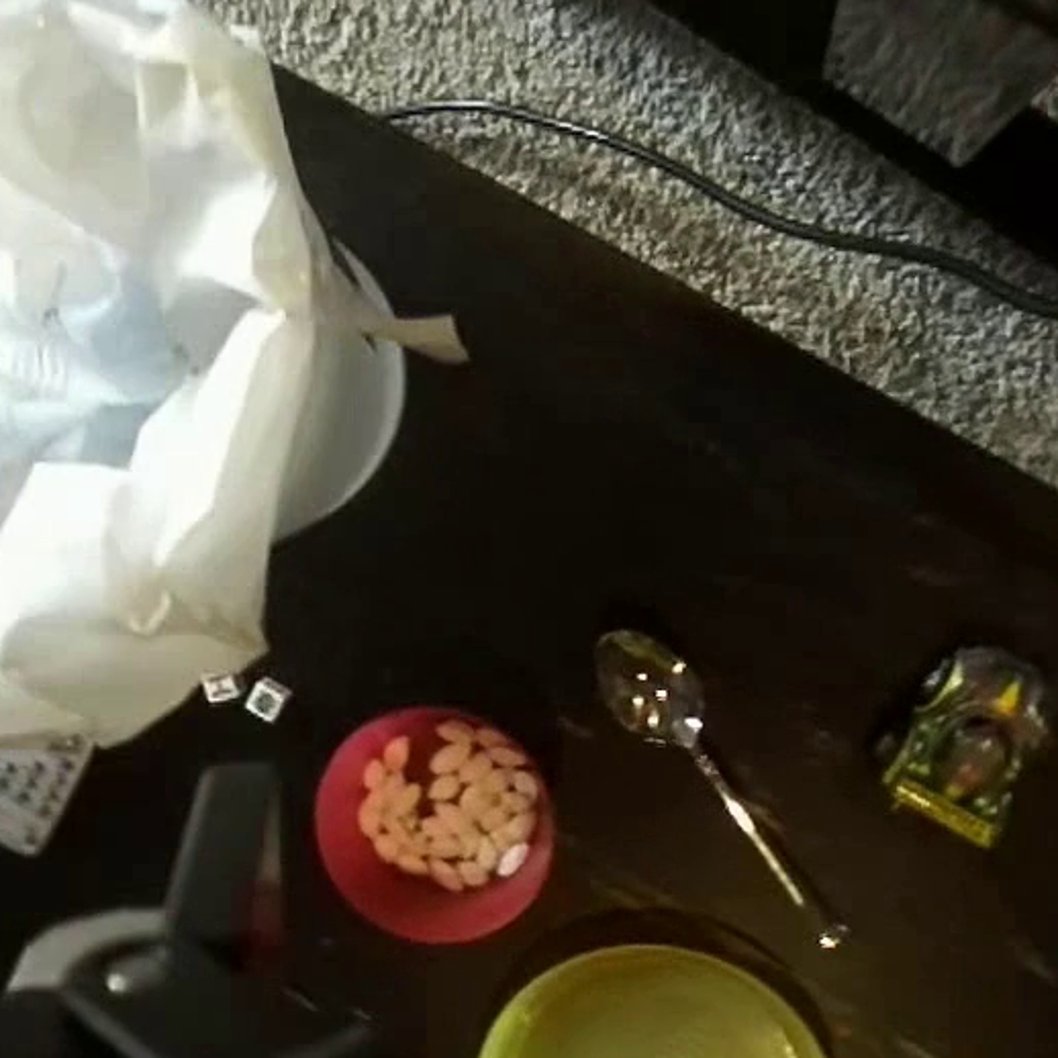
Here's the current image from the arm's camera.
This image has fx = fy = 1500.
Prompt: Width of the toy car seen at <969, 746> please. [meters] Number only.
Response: 0.057

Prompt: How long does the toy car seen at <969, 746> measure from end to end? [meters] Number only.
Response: 0.086

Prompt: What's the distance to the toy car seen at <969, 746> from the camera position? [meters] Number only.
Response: 0.706

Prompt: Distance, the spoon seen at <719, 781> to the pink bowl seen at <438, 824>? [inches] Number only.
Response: 5.9

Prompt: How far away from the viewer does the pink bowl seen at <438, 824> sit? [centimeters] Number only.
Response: 79.4

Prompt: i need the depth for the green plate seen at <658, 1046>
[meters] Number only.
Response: 0.784

